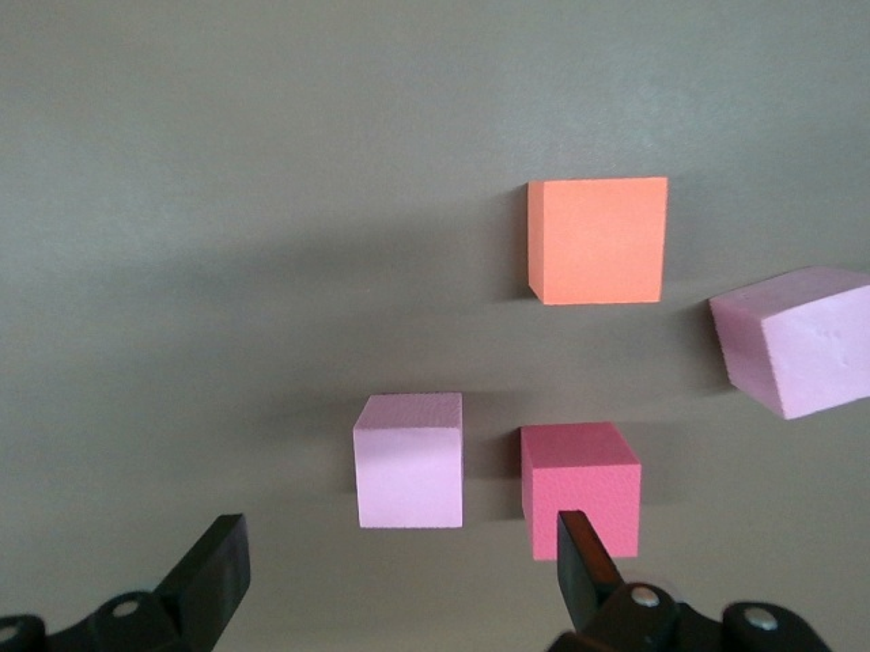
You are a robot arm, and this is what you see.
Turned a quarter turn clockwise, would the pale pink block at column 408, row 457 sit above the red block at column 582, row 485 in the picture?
yes
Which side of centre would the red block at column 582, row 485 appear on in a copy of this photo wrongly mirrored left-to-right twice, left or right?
right
